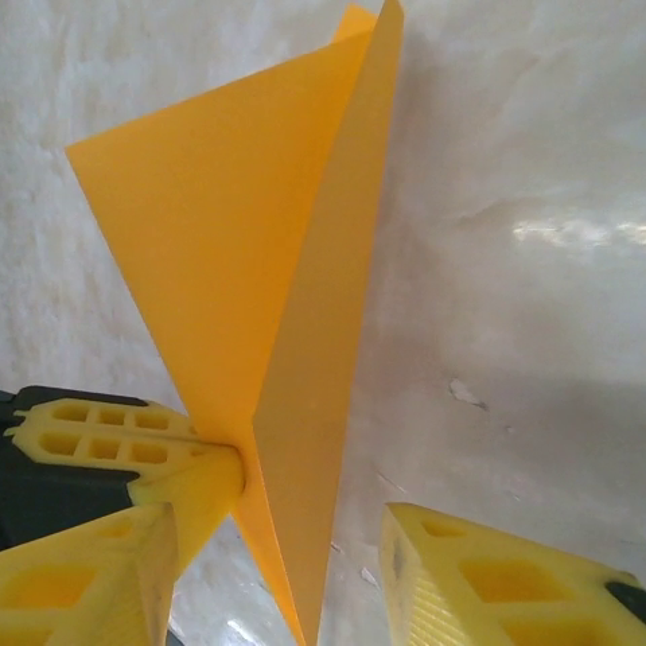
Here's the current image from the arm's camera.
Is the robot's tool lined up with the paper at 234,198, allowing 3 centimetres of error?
No.
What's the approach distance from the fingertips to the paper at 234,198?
5.4 centimetres.
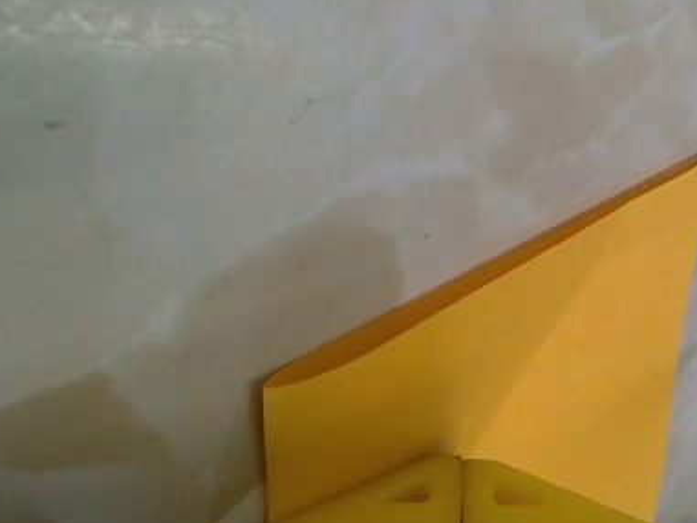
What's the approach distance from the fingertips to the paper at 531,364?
1.4 centimetres.
